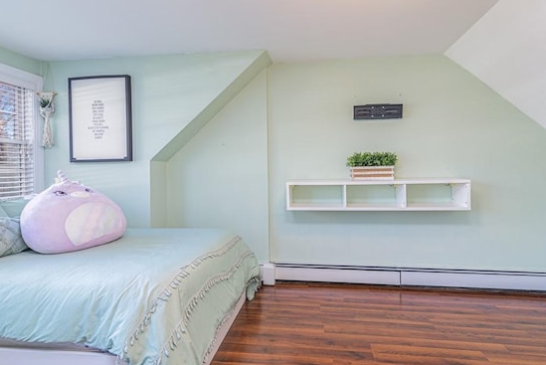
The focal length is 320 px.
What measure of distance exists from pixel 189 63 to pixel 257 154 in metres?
1.03

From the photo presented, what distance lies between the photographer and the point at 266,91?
9.99 ft

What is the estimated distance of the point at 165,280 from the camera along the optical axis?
4.67 feet

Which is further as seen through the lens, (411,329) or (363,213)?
(363,213)

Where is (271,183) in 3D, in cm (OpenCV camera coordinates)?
(-2, 1, 313)

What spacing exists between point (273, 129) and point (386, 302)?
1.82m

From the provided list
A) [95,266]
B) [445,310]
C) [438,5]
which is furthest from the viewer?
[445,310]

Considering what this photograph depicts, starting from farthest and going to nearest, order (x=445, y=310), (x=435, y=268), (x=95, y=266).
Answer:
(x=435, y=268) > (x=445, y=310) > (x=95, y=266)

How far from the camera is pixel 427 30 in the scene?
7.84 ft

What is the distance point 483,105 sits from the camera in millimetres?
2847

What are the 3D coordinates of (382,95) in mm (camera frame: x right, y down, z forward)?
(1025, -814, 2972)

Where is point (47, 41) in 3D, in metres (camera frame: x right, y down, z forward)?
(-1.79, -1.12, 2.44)

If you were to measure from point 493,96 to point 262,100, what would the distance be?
207 cm

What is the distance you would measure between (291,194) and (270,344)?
56.0 inches

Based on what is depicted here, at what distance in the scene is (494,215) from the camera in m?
2.87

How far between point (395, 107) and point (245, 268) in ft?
6.36

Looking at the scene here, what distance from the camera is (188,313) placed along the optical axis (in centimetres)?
144

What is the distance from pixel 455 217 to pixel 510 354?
1264 mm

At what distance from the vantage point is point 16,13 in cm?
199

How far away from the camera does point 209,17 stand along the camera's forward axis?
83.5 inches

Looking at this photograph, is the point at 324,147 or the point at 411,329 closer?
the point at 411,329

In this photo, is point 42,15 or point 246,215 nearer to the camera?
point 42,15

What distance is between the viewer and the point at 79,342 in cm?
132
